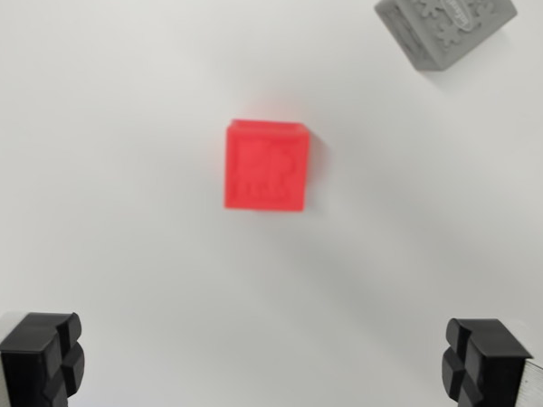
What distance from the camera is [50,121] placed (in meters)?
0.341

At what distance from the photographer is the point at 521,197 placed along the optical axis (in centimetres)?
35.6

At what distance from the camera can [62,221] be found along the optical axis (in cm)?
36.2

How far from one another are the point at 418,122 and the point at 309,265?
138 mm

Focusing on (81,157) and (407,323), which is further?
(407,323)

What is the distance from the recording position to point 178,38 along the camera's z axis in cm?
32.5

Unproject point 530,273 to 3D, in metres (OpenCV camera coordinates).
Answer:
(0.210, 0.057, 0.373)

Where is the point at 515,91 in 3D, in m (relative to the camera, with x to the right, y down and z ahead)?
(0.176, -0.081, 0.334)

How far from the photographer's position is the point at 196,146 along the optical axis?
0.345 metres

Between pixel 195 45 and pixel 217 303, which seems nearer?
pixel 195 45

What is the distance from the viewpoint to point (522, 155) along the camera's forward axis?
1.136 ft

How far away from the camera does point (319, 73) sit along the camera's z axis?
331 millimetres

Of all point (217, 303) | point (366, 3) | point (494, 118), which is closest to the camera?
point (366, 3)

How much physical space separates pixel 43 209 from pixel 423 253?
0.989ft

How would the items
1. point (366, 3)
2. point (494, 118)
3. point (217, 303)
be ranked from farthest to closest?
1. point (217, 303)
2. point (494, 118)
3. point (366, 3)

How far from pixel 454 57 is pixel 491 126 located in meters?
0.086

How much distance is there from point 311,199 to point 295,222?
2.3cm

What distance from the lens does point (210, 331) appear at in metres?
0.388

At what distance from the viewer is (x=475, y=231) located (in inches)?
14.30

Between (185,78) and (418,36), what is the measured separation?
0.160 metres

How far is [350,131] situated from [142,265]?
196 mm

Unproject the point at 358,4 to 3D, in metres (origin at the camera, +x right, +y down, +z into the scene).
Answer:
(0.060, -0.137, 0.318)

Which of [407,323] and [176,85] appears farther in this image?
[407,323]
